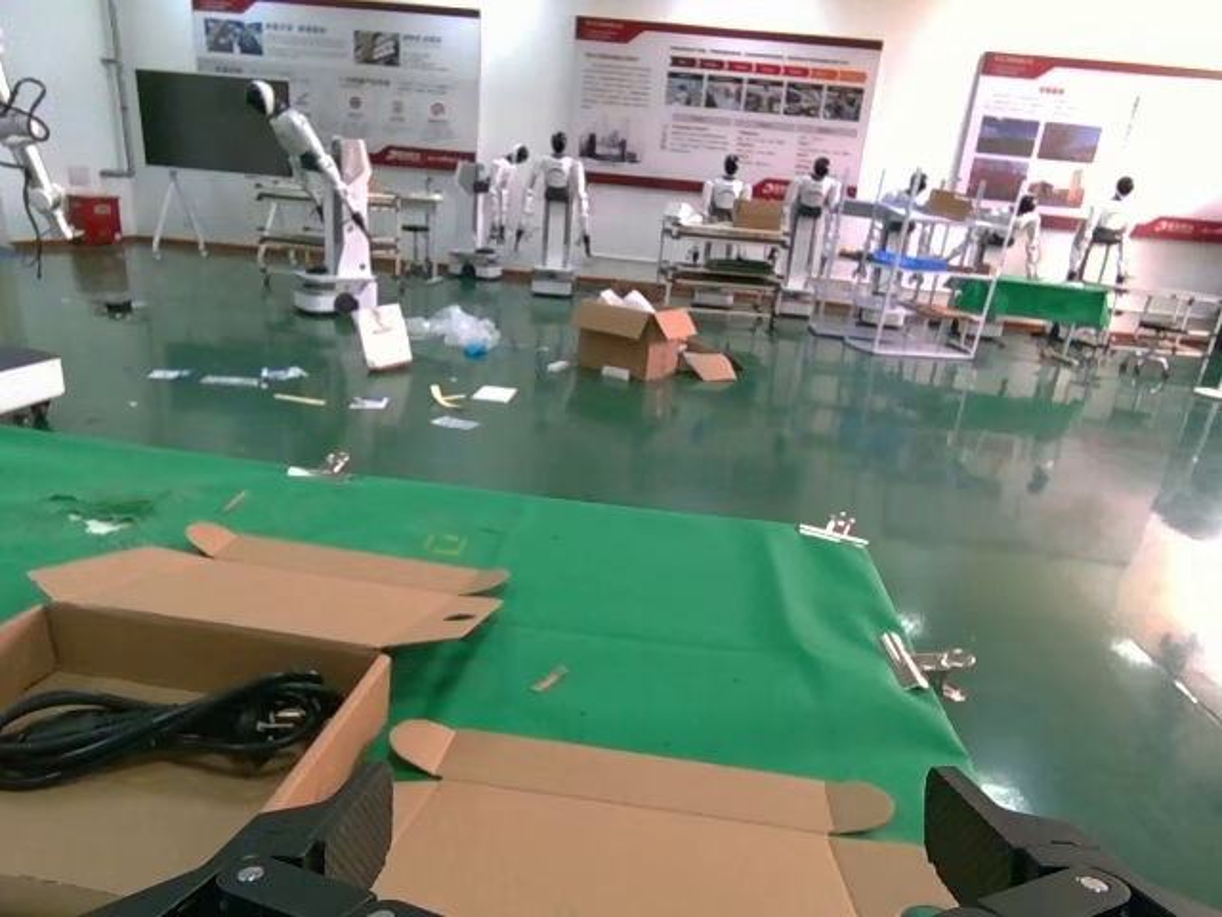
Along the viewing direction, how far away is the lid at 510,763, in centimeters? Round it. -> 47 centimeters
